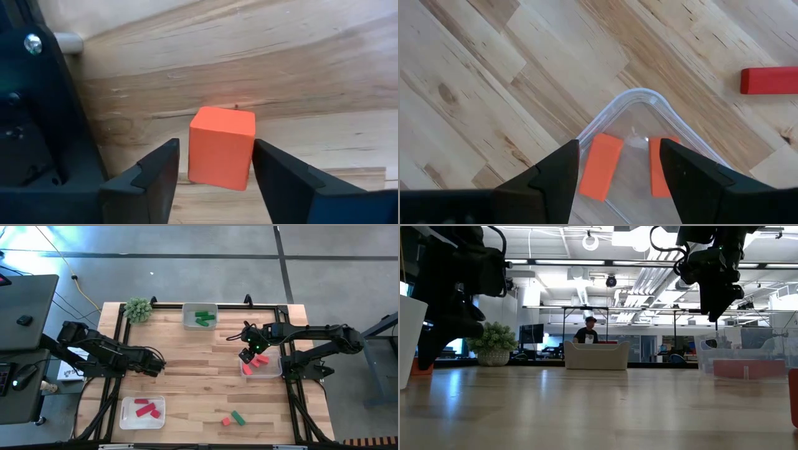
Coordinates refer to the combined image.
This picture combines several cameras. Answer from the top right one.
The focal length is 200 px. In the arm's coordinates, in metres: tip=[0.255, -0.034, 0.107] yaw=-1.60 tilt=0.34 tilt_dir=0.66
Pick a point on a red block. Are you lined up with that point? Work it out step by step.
Red block: at (770, 81)
Spot straight below the gripper: (636, 118)
Error right in the image ≈ 0.122 m
Error up in the image ≈ 0.040 m
Image right, in the arm's axes = (cos(yaw), sin(yaw)) = (cos(-1.60), sin(-1.60)) = (-0.029, -1.000)
Image up, in the arm's axes = (-sin(yaw), cos(yaw)) = (1.000, -0.029)
Move = error right × image right + error up × image up = 0.122 × (-0.029, -1.000) + 0.040 × (1.000, -0.029) = (0.036, -0.123) m
New position = tip + move = (0.255, -0.034) + (0.036, -0.123) = (0.291, -0.157) m
Length of the move = √(0.036² + (-0.123)²) = 0.128 m
Lined up (within 0.02 m)? 0.128 ≥ 0.02, so no
